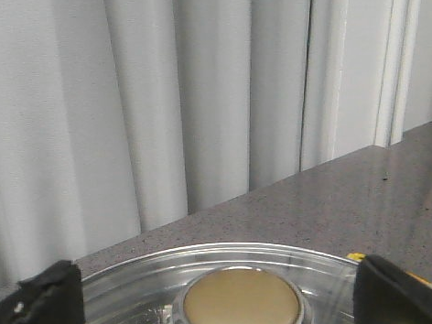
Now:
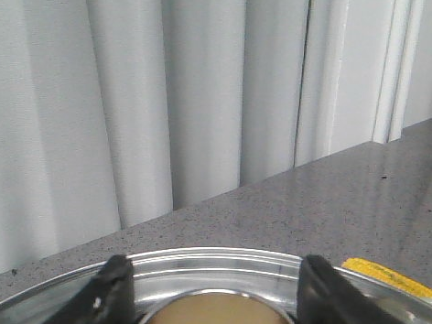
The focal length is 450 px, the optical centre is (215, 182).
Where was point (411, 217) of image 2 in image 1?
[409, 215]
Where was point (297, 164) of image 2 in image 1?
[303, 168]
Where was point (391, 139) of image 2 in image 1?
[392, 142]
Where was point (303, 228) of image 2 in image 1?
[309, 228]
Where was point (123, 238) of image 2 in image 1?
[143, 241]
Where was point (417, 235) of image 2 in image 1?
[415, 232]
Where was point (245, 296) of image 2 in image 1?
[259, 270]
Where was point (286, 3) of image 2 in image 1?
[287, 20]
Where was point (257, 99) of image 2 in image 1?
[263, 109]
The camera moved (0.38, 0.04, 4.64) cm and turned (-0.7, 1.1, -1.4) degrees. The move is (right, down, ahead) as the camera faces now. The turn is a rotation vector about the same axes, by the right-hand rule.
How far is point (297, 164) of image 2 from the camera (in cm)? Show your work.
Same point in image 1: (303, 168)
Lens distortion: small
Without the rotation = (303, 168) rotated by (0.7, -1.1, 1.4) degrees = (294, 165)
Disparity in x = 294 - 297 = -3 px, too small to triangulate
Depth ≈ 71.4 cm
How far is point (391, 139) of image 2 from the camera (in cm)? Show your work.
Same point in image 1: (392, 142)
Lens distortion: small
Without the rotation = (392, 142) rotated by (0.7, -1.1, 1.4) degrees = (383, 141)
Disparity in x = 383 - 391 = -8 px, too small to triangulate
Depth ≈ 81.3 cm
